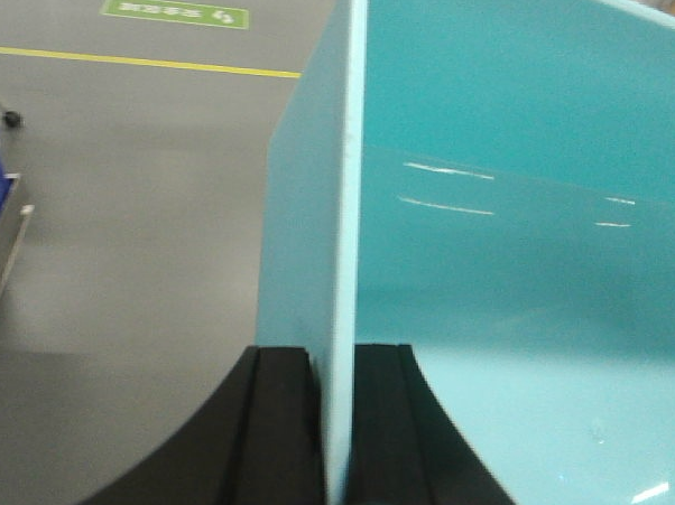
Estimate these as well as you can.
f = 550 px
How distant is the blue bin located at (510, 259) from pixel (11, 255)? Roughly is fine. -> Somewhere around 1.6 metres.
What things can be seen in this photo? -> A grey floor with a yellow line and a green sign, a large teal surface with a pale edge, black gripper fingers, and part of something with a blue piece at the left.
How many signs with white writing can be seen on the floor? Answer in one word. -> One
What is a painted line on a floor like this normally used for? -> marking off areas
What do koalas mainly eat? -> eucalyptus leaves
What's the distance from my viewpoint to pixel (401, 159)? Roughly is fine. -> Its depth is about 0.3 metres.
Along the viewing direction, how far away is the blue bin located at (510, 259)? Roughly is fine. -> 0.3 metres from the camera.
